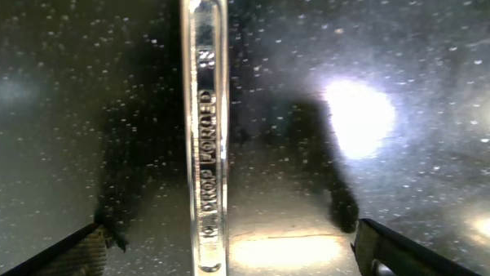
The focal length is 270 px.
To point right at the silver wrench located at (205, 140), I need to shift 0.6 cm left and 3.7 cm up.
For the fingertips to be even with the silver wrench located at (205, 140), the arm must advance 0.5 cm.
